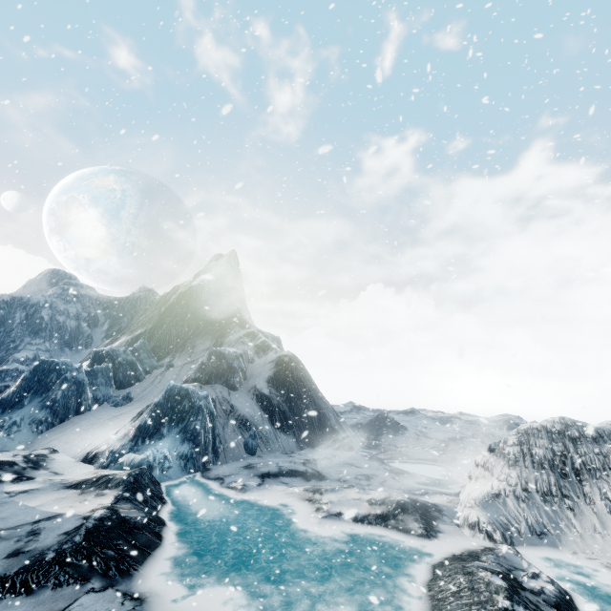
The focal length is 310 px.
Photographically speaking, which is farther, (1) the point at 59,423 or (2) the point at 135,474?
(1) the point at 59,423

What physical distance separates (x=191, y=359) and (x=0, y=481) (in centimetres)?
2631

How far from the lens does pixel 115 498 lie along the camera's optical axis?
46.0 ft

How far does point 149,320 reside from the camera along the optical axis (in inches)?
1900

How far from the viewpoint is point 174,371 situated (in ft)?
129

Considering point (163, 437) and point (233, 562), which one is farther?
point (163, 437)

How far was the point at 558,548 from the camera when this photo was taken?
12.9 meters

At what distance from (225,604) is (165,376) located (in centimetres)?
3306

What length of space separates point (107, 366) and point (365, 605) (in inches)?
1417

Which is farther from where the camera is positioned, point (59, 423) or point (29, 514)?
point (59, 423)

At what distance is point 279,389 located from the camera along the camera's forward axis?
3503cm

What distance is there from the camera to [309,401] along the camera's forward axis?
3544 cm

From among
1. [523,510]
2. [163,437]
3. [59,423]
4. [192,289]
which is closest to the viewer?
[523,510]

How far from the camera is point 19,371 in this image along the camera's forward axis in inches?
2003

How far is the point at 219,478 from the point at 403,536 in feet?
39.6

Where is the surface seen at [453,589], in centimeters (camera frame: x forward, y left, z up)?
(898, -436, -835)

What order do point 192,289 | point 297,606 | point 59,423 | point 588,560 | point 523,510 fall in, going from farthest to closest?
1. point 192,289
2. point 59,423
3. point 523,510
4. point 588,560
5. point 297,606

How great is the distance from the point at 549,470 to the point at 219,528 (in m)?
16.8

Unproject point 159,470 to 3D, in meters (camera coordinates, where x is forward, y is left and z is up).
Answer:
(19.83, 9.45, -10.69)

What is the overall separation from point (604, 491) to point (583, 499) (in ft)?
3.38

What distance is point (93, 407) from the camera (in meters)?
30.3

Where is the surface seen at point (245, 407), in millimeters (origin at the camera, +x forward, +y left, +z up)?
(30844, 6024, -10265)

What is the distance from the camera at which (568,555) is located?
12500mm
